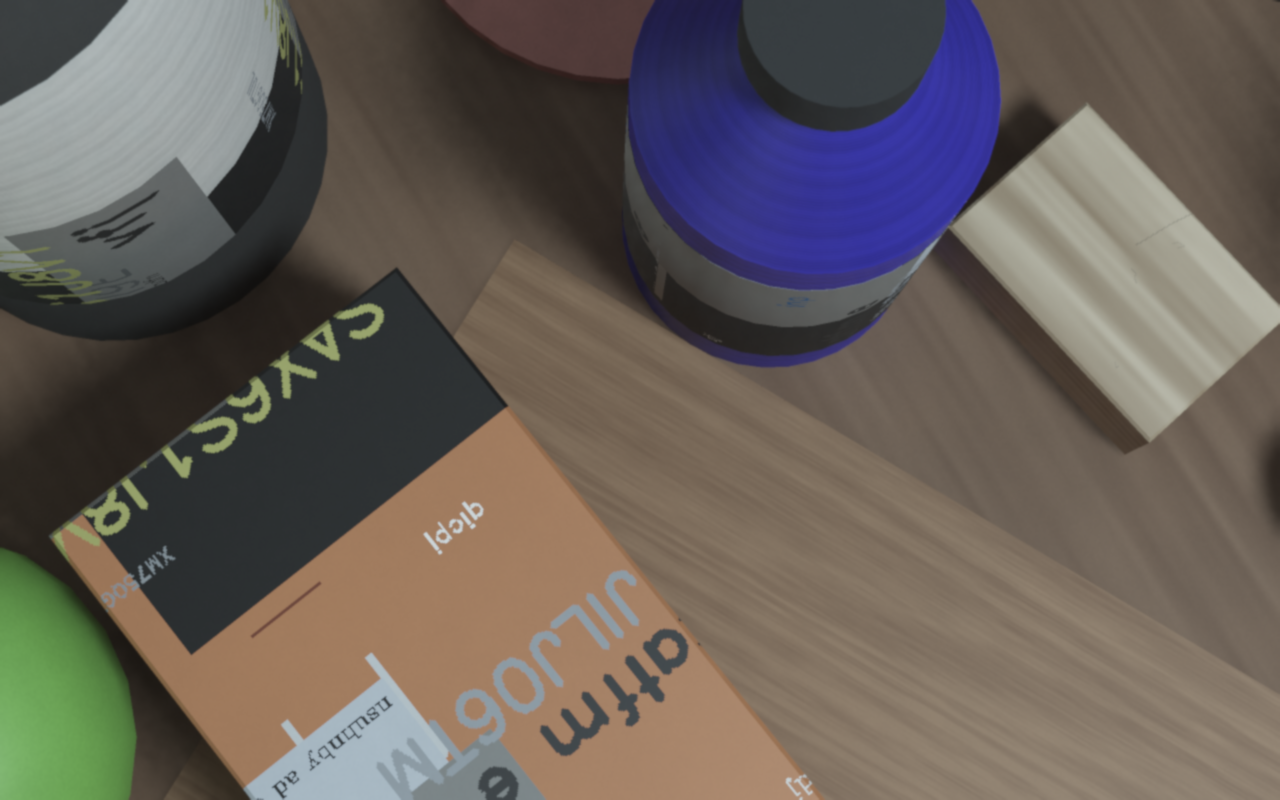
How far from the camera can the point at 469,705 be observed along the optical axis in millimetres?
362

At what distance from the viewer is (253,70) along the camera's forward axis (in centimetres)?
35.6

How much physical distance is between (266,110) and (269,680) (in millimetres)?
101

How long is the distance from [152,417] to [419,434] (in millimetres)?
89

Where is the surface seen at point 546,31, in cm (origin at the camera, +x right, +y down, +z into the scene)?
(-2.0, -7.8, 44.3)

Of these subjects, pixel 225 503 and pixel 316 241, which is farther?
pixel 316 241

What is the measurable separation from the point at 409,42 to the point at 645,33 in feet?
0.37

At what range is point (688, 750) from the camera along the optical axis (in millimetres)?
362

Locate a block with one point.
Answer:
[1108,280]

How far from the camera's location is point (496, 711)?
0.36m

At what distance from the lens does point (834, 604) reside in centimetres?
43.0

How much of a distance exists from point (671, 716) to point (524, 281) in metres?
0.11

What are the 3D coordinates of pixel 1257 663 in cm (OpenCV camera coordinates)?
(12.7, 5.4, 43.0)

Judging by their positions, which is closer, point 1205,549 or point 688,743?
point 688,743

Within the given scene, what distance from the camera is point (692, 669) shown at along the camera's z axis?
36.4cm

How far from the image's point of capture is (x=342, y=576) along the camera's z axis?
0.36m

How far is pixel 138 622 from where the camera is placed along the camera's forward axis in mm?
363
